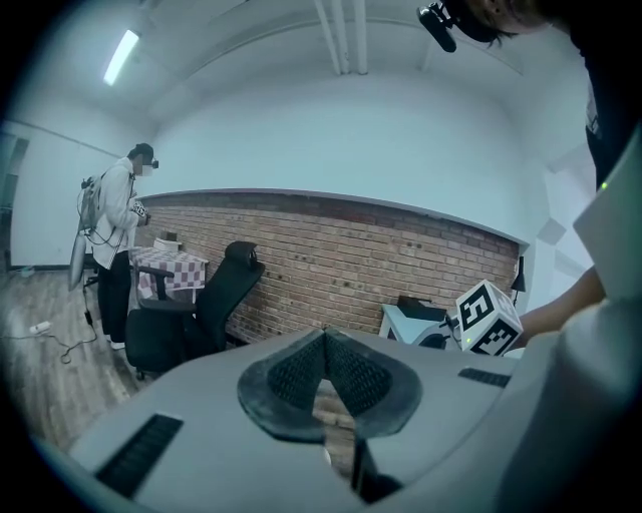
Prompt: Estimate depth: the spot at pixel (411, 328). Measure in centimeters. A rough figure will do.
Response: It's about 65 centimeters away.

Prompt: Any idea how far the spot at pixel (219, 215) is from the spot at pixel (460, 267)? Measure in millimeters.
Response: It comes to 2121 millimeters.

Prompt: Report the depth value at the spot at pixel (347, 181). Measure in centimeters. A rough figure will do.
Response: Looks like 93 centimeters.

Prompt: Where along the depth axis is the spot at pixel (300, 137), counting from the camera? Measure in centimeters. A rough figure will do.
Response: 99 centimeters or so.

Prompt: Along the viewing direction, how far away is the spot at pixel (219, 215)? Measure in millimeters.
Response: It's 1283 millimeters away.

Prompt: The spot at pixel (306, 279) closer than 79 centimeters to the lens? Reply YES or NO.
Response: NO

